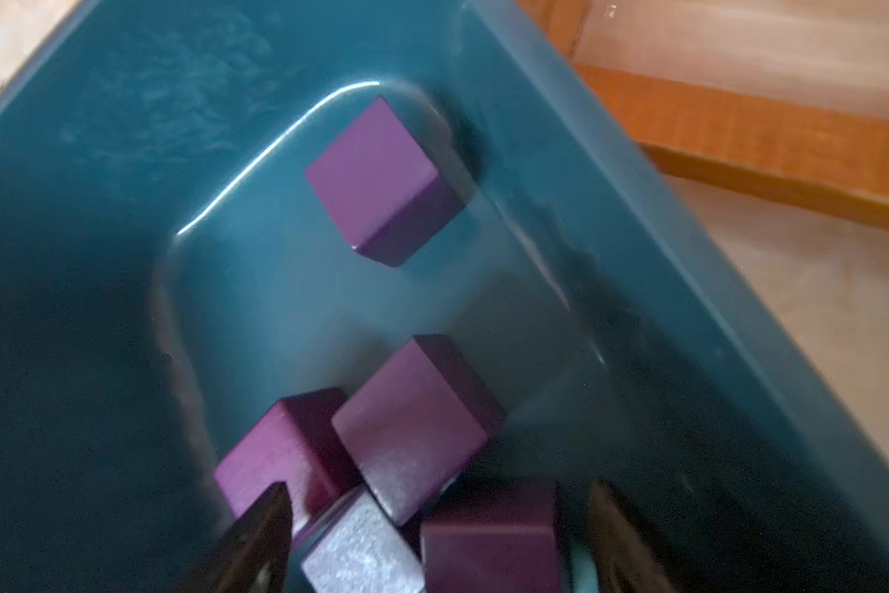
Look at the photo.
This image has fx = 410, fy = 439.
To line up with the purple brick, the gripper must shift right.
Along the gripper's pointing direction, the teal storage bin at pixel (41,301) lies ahead of the fingertips by 5 cm.
The in-plane displacement between the gripper axis and the teal storage bin amounts to 13 cm left and 2 cm up.
Along the camera's viewing axis, the purple brick is 8 cm out.
